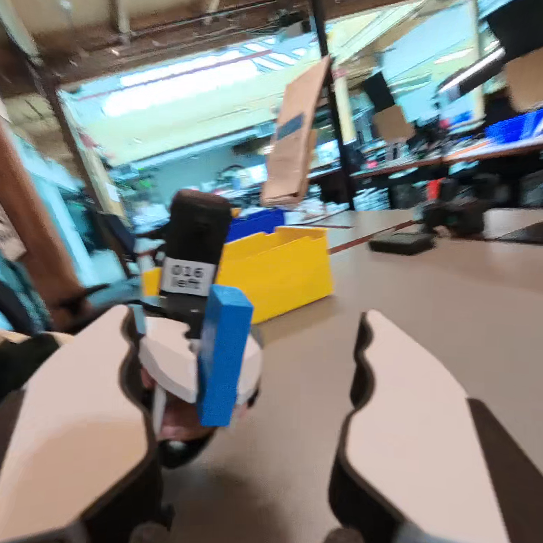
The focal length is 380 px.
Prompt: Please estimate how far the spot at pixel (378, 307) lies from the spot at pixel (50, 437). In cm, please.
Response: 48.8 centimetres

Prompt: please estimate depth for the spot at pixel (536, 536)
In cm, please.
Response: 5.8 centimetres

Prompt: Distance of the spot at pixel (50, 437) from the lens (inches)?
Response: 2.7 inches

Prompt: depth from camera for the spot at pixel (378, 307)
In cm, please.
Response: 52.0 centimetres

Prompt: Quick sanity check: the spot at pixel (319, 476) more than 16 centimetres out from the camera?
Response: yes

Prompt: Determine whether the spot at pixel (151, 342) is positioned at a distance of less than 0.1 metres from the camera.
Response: no

